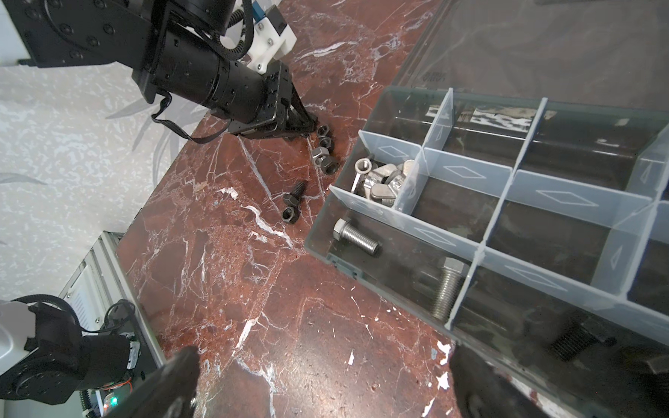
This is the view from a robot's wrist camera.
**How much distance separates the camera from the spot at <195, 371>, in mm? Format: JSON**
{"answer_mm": 89}

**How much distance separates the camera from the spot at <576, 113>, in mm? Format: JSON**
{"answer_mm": 214}

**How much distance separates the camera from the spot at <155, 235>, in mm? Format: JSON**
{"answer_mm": 466}

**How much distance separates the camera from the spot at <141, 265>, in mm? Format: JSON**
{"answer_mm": 452}

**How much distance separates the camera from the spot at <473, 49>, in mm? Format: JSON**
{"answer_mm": 322}

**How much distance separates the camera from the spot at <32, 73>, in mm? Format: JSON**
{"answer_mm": 400}

